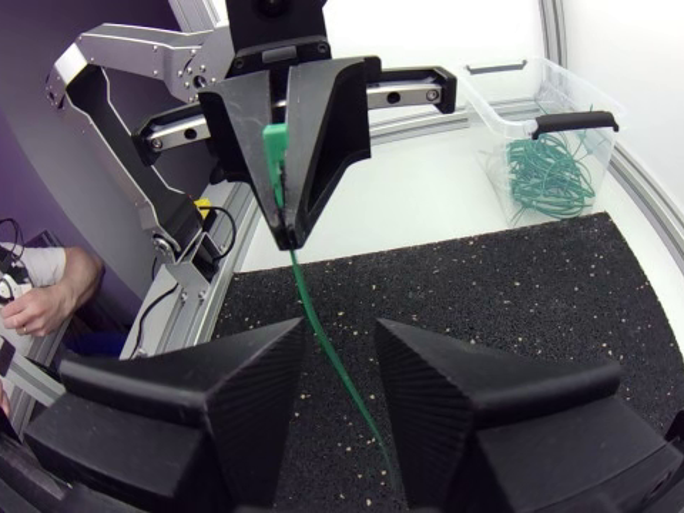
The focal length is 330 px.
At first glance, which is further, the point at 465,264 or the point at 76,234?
the point at 76,234

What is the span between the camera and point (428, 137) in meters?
0.659

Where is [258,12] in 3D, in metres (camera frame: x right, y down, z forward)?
(-0.040, -0.114, 0.116)

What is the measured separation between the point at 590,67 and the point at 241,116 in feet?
2.251

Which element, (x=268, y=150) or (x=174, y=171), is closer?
(x=268, y=150)

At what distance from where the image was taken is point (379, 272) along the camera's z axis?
1.380ft

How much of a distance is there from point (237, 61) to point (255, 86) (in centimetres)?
3.6

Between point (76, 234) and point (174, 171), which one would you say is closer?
point (76, 234)

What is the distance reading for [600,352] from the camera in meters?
0.244

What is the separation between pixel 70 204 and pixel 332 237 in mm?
1282

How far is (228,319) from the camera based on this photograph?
443 mm

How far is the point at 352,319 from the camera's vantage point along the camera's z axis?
1.254ft

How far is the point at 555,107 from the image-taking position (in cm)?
43.2

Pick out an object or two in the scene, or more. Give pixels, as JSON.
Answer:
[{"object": "transparent bin", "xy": [550, 97]}]

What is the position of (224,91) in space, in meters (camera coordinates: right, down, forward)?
(-0.046, -0.063, 0.108)

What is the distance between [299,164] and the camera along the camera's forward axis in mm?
87

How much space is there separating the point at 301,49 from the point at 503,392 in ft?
0.489

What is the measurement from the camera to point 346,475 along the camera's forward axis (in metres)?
0.255
